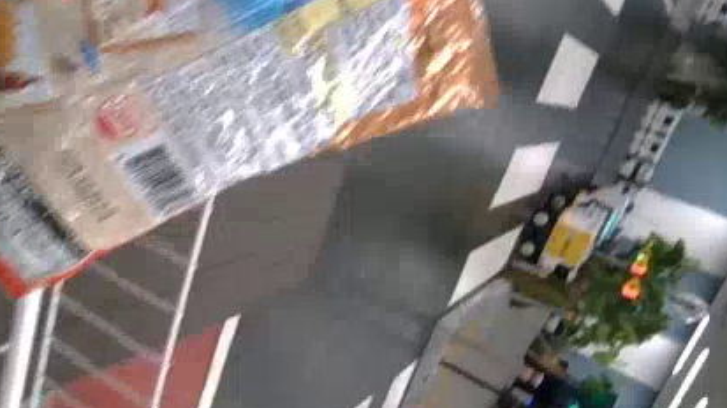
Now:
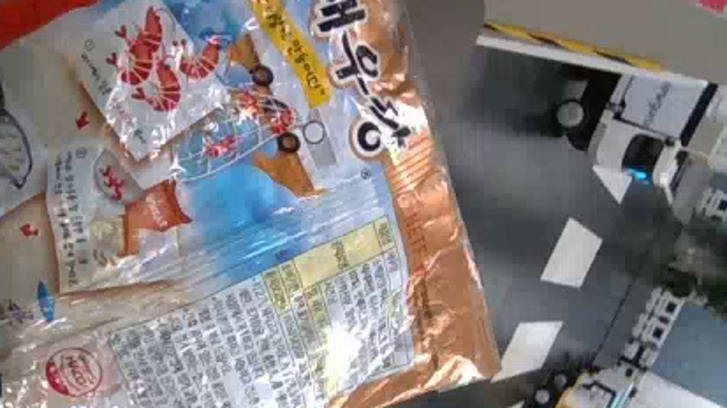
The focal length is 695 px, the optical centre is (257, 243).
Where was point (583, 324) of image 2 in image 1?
[579, 145]
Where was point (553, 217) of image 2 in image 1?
[548, 35]
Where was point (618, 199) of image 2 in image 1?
[615, 12]
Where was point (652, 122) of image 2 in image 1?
out of view
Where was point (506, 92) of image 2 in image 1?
out of view
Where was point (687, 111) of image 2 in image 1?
out of view
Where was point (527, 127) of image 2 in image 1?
out of view
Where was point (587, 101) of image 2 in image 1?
out of view
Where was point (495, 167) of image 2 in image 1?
out of view
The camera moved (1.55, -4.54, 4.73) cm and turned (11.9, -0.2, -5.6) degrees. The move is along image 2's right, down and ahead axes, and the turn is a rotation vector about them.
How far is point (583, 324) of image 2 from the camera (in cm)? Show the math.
In image 1: (579, 145)
Lens distortion: small
Corrected for the turn = (579, 145) rotated by (-11.9, 0.2, 5.6) degrees = (582, 322)
Disparity in y = 322 − 324 = -2 px, too small to triangulate
Depth by eye ≈ 727.8 cm
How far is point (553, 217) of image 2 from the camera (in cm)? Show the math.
In image 1: (548, 35)
Lens distortion: small
Corrected for the turn = (548, 35) rotated by (-11.9, 0.2, 5.6) degrees = (552, 213)
Disparity in y = 213 − 217 = -4 px, too small to triangulate
Depth by eye ≈ 501.9 cm
